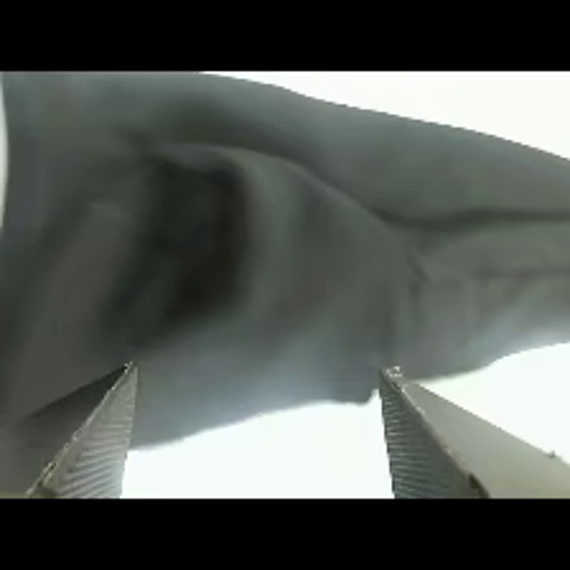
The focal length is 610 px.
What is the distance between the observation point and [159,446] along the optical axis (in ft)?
1.046

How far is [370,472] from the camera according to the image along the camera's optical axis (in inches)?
17.42

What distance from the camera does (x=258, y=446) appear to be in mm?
364

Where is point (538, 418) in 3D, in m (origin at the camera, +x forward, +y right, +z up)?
(0.587, 0.262, -0.119)

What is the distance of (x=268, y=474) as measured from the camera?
14.83 inches

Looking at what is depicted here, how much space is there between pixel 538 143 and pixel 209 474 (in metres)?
0.324

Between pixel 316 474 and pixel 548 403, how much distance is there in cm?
30.3

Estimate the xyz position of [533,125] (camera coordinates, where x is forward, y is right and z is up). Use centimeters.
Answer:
(42.9, 18.8, 11.9)

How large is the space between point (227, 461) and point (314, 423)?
66 millimetres

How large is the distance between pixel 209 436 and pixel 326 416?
89 mm

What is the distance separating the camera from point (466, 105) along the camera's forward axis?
1.249 ft

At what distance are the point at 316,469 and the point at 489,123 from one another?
0.255 m

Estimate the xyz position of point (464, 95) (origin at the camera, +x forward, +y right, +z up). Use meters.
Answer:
(0.377, 0.123, 0.123)

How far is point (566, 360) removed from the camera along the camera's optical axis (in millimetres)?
586

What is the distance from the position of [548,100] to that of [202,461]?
34.2 cm

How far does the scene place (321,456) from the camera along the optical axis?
40.3cm

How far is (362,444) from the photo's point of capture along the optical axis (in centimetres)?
42.6

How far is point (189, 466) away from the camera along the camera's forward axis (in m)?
0.335
